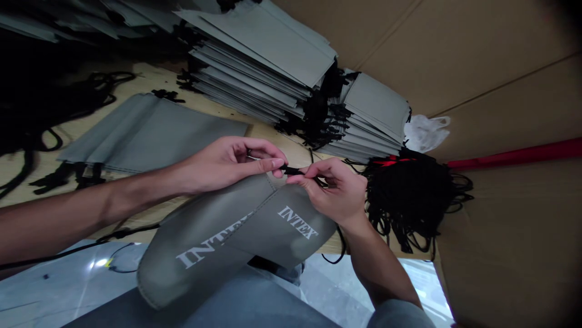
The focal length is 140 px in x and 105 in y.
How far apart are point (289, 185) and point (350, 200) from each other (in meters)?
0.08

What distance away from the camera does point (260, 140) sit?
0.18m

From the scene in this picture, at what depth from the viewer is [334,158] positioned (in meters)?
0.17

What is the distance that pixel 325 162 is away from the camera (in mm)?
168

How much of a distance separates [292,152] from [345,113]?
15.5cm

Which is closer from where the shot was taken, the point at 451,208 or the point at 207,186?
the point at 207,186

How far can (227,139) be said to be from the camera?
16.5cm

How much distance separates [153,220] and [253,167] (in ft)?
0.61

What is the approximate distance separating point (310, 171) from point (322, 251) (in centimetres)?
21.6

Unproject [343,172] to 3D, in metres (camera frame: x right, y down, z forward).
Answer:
(0.061, 0.012, 0.161)

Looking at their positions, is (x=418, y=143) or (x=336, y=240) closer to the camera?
(x=336, y=240)

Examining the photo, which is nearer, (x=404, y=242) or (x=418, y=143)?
(x=404, y=242)

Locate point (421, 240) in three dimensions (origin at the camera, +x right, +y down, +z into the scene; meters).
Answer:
(0.326, 0.248, 0.350)

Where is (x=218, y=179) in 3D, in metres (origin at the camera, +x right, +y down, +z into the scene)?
(-0.071, 0.019, 0.143)

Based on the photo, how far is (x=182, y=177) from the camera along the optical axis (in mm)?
141

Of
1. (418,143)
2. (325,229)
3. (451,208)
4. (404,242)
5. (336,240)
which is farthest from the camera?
(418,143)

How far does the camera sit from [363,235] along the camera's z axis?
20.2cm

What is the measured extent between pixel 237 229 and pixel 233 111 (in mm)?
304

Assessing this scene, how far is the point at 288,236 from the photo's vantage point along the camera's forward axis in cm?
22.7

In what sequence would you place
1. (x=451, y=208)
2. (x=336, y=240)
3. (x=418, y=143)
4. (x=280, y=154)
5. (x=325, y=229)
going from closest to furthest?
1. (x=280, y=154)
2. (x=325, y=229)
3. (x=336, y=240)
4. (x=451, y=208)
5. (x=418, y=143)

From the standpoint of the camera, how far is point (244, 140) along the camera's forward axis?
174 millimetres

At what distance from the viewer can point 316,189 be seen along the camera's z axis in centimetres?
19.2

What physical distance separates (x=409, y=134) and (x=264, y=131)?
47.4 centimetres
